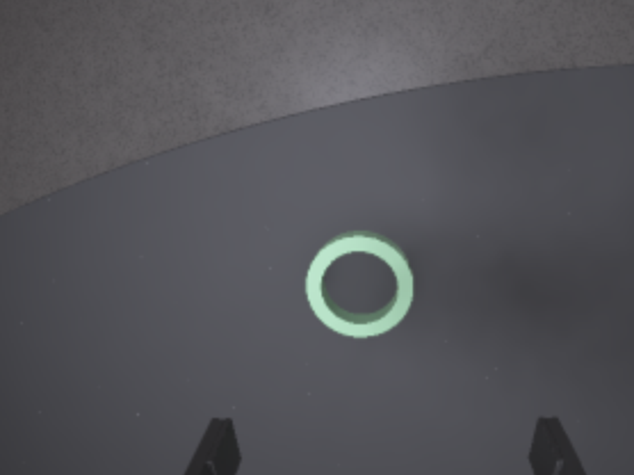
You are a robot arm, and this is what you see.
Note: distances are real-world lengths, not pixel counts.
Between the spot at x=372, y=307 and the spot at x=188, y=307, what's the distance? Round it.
Approximately 8in

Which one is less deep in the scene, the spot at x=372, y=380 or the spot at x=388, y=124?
The spot at x=388, y=124

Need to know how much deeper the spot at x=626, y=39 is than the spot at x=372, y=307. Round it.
Approximately 18in

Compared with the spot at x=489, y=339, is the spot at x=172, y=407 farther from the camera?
Yes

